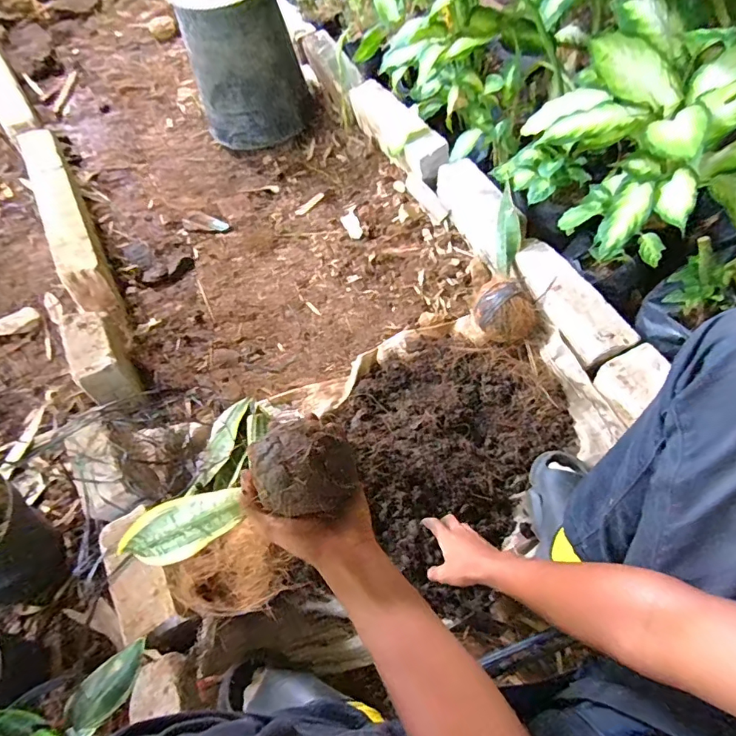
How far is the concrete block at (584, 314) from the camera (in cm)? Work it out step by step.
Opposite edges: (529, 241), (616, 356)
Actual span ≈ 27.5 cm
Span in pixels = √((616 − 529)² + (356 − 241)²) = 144 px
Focal length ≈ 490 px
Depth = focal length × actual span / span in pixels = 490 × 27.5 / 144 = 93.6 cm
